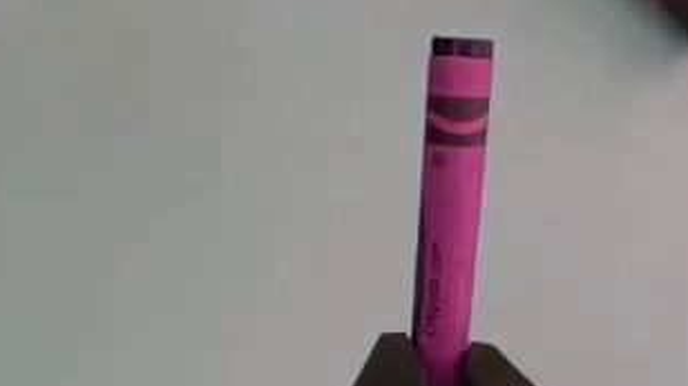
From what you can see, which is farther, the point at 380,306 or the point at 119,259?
the point at 380,306

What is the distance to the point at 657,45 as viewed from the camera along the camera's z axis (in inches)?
19.05

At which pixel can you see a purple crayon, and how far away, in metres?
(447, 217), 0.095 metres

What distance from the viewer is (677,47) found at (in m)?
0.50

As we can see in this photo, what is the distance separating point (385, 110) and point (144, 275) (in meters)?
0.15

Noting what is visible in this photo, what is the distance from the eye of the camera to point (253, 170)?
0.971 feet

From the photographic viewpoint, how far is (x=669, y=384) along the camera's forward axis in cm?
38.7

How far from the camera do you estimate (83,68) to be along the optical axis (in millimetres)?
279

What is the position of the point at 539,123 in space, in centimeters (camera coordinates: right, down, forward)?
(10.9, -3.8, 40.2)

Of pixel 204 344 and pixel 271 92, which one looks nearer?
pixel 204 344

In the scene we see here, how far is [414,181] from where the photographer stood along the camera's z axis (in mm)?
344

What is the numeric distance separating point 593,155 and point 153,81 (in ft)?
0.83

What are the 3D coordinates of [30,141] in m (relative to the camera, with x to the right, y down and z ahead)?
(-0.107, -0.017, 0.253)

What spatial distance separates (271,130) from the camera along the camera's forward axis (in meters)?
0.31

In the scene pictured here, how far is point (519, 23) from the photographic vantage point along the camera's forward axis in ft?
1.38

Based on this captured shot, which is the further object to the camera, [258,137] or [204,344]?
[258,137]

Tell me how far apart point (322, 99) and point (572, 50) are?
0.18m

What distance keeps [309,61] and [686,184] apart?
0.27 m
